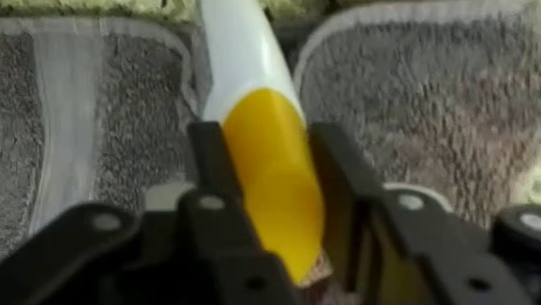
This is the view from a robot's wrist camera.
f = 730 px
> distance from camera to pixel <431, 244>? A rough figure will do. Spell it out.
Twelve centimetres
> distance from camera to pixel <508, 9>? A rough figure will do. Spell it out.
Twenty-nine centimetres
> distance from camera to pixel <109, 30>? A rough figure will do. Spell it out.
Thirty-two centimetres
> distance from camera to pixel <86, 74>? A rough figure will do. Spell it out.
Thirty-three centimetres
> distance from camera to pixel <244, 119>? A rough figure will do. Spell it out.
Seventeen centimetres
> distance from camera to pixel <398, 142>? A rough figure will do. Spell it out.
Thirty-two centimetres
